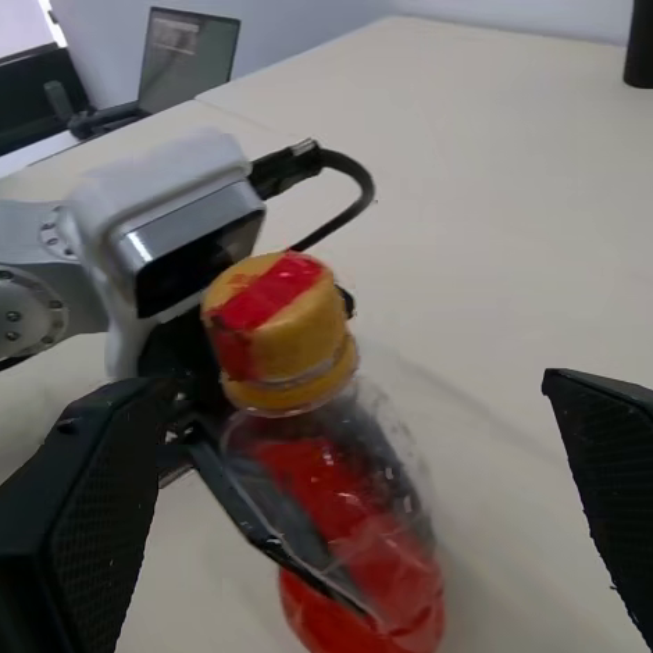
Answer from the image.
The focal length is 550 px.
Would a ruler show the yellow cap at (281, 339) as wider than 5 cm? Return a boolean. false
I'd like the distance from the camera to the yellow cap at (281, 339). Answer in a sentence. Looking through the camera, the yellow cap at (281, 339) is about 109 mm away.
